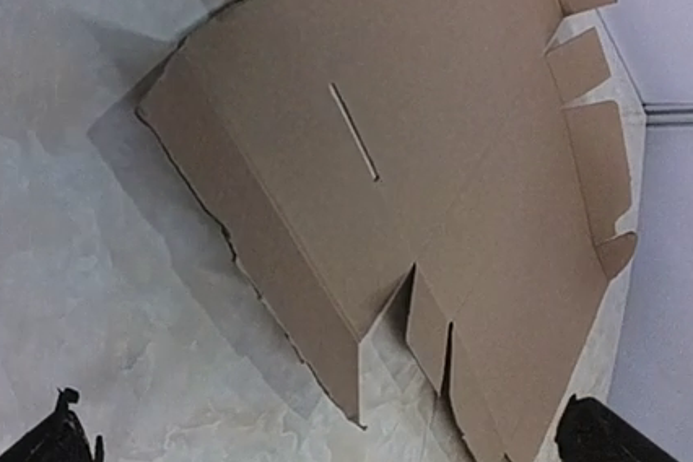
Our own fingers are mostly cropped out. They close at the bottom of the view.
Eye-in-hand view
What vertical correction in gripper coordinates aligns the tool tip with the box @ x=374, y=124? 3.2 centimeters down
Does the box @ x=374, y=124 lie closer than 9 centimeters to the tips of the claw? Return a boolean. false
